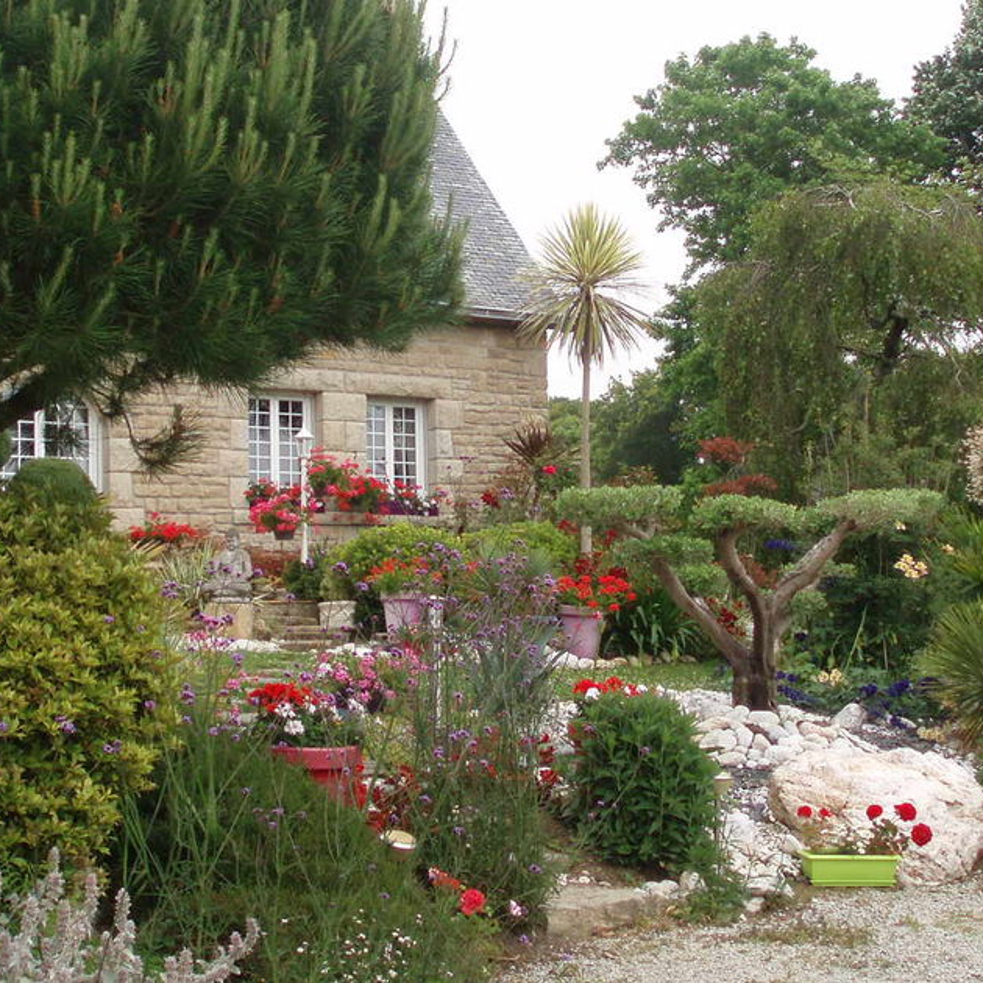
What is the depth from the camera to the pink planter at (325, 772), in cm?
486.7
